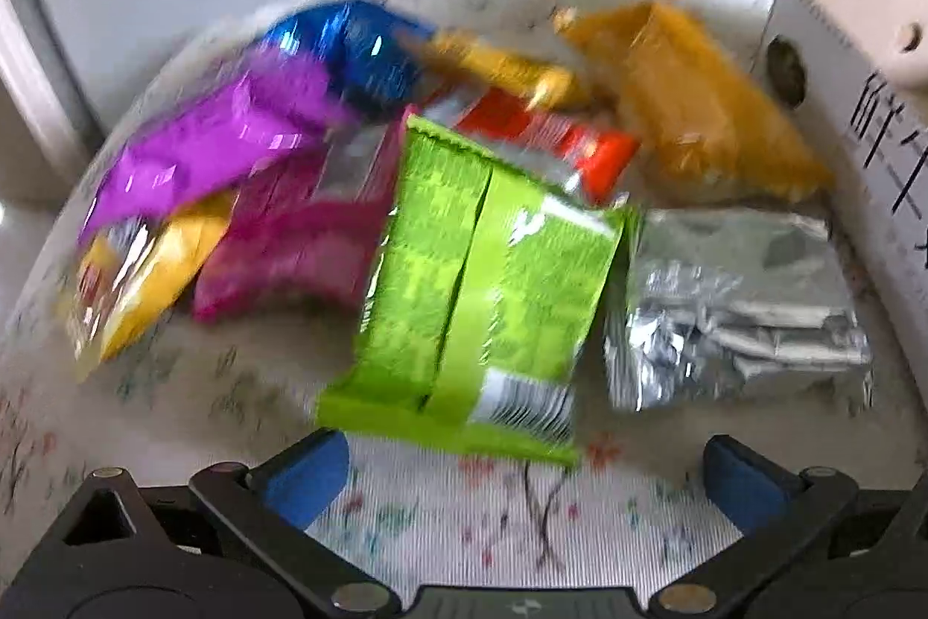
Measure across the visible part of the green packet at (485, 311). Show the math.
Real size: about 7.2 cm
Endpoints: (441, 448), (530, 175)
Size in pixels = sqrt((530 - 441)^2 + (448 - 175)^2) = 287 px
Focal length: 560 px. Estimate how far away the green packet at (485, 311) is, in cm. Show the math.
Depth = focal length * real size / size in pixels = 560 * 7.2 / 287 = 14.0 cm
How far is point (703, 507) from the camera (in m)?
0.141
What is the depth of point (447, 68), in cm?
20.1
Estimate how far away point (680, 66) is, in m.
0.198
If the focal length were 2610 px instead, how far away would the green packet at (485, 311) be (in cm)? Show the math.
Depth = focal length * real size / size in pixels = 2610 * 7.2 / 287 = 65.5 cm
